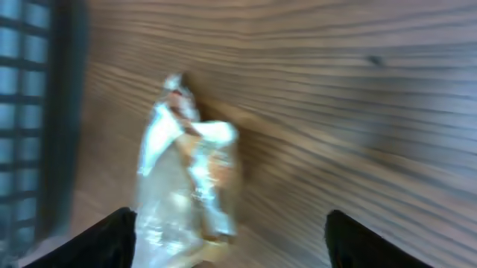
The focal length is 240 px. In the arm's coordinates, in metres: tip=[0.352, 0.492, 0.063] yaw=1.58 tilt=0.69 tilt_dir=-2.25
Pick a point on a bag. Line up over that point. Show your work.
Bag: pixel (186, 185)
Where the gripper would land: (295, 188)
Gap right in the image: about -0.058 m
Gap up in the image: about 0.001 m
Image right, in the arm's axes = (cos(yaw), sin(yaw)) = (cos(1.58), sin(1.58)) = (-0.009, 1.000)
Image up, in the arm's axes = (-sin(yaw), cos(yaw)) = (-1.000, -0.009)
Move = gap right * image right + gap up * image up = -0.058 * (-0.009, 1.000) + 0.001 * (-1.000, -0.009) = (0.000, -0.058) m
Target = tip + move = (0.352, 0.492) + (0.000, -0.058) = (0.352, 0.434) m
Distance to move = sqrt(0.000^2 + (-0.058)^2) = 0.058 m
Lined up to begin with (within 0.02 m)? 0.058 >= 0.02, so no
